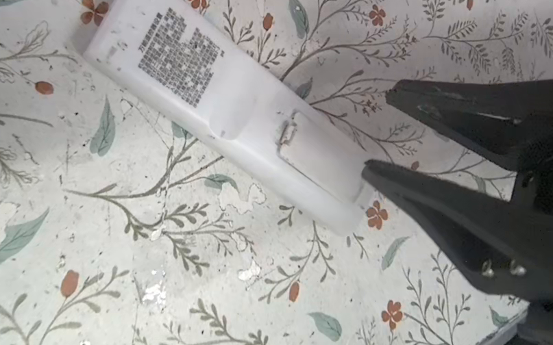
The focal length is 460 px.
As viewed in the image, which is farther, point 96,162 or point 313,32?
point 313,32

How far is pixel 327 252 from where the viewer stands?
29.9cm

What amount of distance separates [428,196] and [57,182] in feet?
0.523

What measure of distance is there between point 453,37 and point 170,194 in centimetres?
25.1

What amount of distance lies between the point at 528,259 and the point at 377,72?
0.161 meters

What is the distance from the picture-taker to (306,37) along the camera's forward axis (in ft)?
0.926

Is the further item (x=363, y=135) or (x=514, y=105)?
(x=363, y=135)

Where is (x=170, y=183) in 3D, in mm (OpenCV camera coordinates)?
(-56, 5, 232)

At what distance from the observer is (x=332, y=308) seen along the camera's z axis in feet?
0.996

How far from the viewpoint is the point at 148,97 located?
20.8 centimetres

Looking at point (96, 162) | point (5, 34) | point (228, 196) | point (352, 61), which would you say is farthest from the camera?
point (352, 61)

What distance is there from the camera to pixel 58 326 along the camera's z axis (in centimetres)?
20.0

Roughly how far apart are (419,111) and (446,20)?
0.157 m

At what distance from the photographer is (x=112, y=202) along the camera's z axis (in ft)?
0.697

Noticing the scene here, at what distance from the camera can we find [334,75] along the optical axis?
0.297 metres

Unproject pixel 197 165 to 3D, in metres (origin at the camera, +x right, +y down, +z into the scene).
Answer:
(-0.044, -0.003, 0.241)

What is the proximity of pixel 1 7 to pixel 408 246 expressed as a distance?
28.7cm

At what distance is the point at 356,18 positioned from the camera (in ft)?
1.006

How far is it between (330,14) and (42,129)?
0.614ft

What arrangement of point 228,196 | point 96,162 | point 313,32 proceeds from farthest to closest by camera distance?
point 313,32
point 228,196
point 96,162

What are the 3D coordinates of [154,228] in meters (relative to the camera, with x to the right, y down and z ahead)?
(-0.063, 0.027, 0.227)

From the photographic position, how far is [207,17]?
24.0cm

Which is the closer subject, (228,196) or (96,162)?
(96,162)
